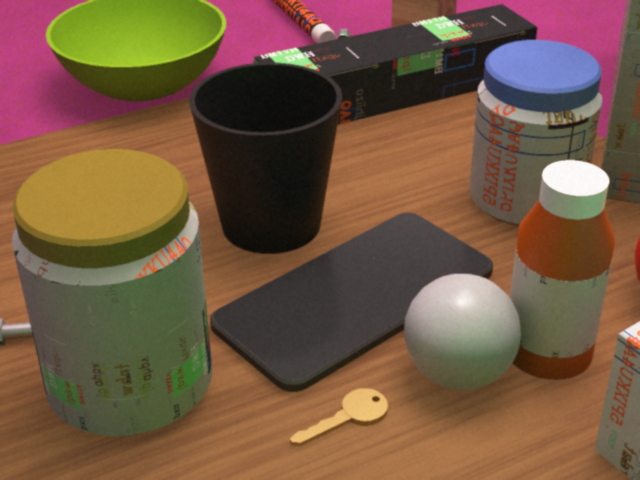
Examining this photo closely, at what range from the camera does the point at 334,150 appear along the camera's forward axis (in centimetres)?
70.7

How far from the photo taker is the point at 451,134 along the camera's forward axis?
723mm

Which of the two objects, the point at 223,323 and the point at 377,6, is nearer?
the point at 223,323

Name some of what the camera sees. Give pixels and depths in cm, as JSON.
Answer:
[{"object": "jar", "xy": [114, 290], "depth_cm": 43.9}, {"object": "phone", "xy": [342, 300], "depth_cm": 56.4}]

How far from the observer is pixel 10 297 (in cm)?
58.2

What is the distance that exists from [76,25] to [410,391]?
1.407ft

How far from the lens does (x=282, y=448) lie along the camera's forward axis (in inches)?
19.26

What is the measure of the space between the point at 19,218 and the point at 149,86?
0.303 meters

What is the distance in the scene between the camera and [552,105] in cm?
57.9

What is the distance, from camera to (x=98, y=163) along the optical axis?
1.563 ft

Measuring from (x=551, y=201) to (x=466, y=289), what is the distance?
0.057m

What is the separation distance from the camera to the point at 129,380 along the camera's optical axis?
46.9 cm

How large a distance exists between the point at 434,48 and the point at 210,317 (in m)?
0.288

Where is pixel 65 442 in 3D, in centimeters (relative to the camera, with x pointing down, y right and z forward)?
(9.6, -12.0, 49.4)

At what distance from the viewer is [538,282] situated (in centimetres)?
49.5

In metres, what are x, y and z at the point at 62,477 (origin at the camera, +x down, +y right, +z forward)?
(0.108, -0.117, 0.476)

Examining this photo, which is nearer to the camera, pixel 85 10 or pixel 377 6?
pixel 85 10

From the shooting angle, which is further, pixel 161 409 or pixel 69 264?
pixel 161 409
